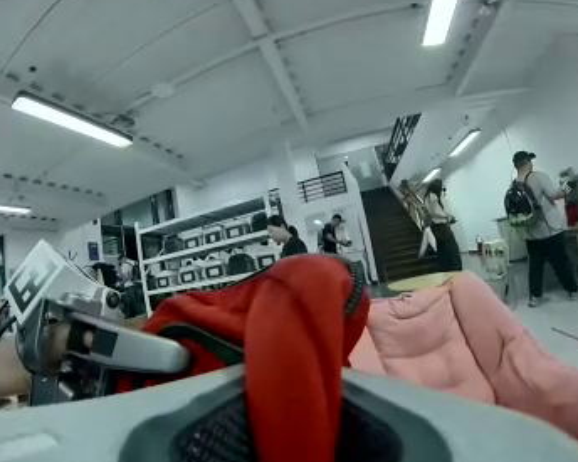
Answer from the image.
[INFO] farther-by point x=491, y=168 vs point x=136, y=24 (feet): 8.1
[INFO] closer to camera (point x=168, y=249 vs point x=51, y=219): point x=168, y=249
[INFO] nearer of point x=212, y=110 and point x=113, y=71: point x=113, y=71
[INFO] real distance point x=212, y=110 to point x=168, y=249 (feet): 6.3
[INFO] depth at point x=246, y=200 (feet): 9.4
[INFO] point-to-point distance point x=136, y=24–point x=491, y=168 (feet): 17.6
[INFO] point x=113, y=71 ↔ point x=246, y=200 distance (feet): 6.0
